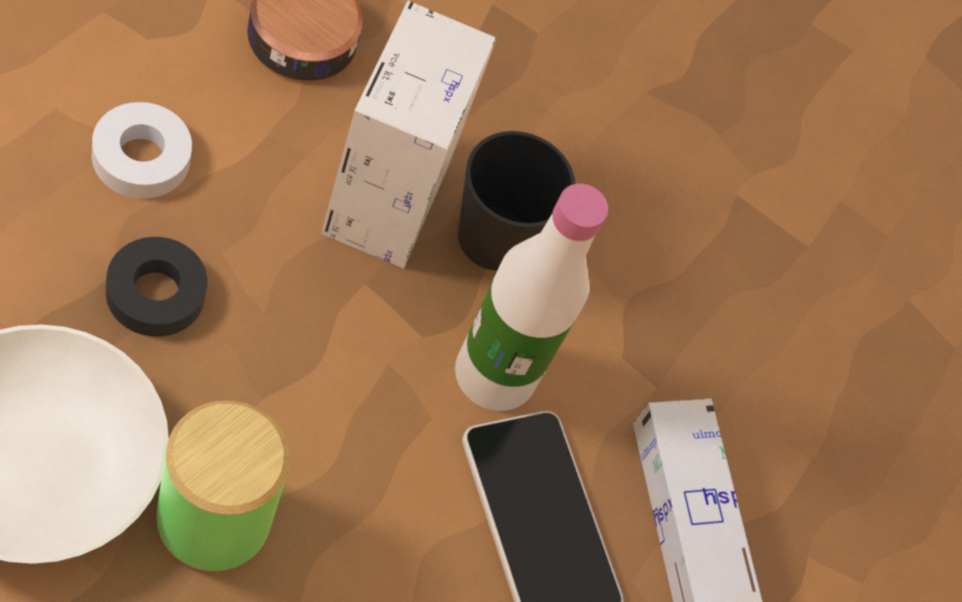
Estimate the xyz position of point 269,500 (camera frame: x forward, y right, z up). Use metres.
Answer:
(1.003, -0.127, -0.119)

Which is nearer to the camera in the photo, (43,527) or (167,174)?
(43,527)

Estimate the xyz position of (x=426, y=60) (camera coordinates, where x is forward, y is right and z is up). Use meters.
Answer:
(1.115, -0.036, 0.160)

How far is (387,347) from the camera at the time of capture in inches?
46.81

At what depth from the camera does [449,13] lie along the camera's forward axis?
1.343 m

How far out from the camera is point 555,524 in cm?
114.4

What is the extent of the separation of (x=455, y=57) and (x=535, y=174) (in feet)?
0.444

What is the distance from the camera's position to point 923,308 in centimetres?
130.9

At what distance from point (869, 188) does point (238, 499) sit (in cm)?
61.8

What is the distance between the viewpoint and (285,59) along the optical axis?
1254mm

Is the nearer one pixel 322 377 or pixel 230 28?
pixel 322 377

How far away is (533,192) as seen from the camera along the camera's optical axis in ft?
4.049

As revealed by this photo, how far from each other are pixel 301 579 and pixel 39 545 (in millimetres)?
168

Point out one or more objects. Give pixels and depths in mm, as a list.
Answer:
- box (406, 132): 1085 mm

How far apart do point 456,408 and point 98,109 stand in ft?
1.128

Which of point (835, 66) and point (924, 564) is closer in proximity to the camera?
point (924, 564)

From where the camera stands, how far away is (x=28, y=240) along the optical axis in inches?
45.92

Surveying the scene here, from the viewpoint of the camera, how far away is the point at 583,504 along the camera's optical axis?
1156 mm
